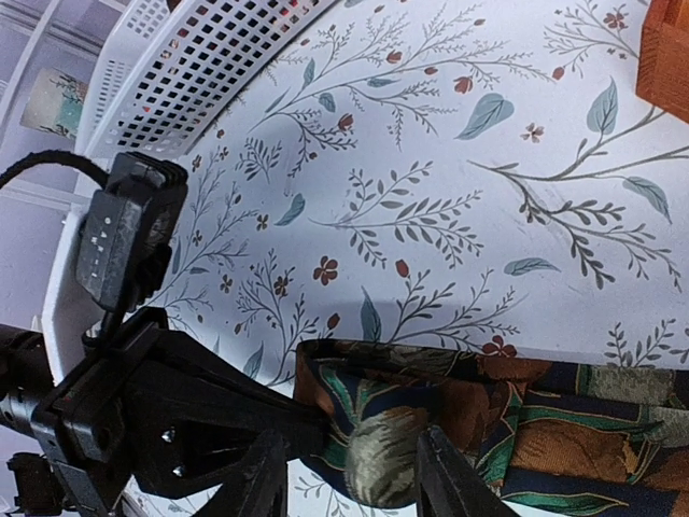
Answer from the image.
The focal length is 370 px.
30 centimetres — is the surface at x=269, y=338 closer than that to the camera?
Yes
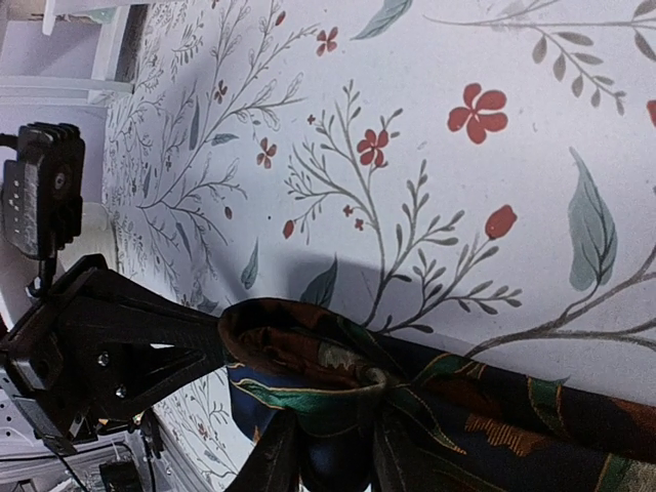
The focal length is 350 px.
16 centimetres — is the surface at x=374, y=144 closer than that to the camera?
Yes
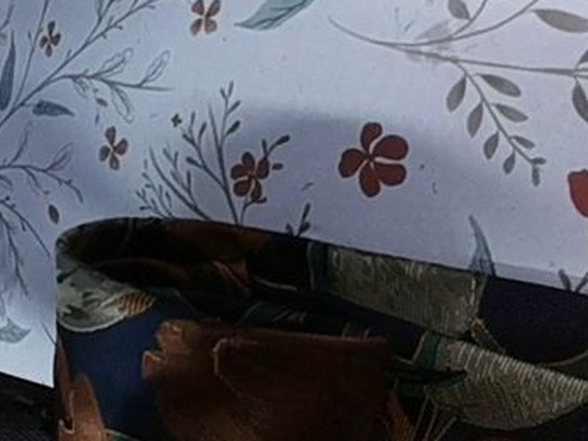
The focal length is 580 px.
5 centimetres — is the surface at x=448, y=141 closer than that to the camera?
No
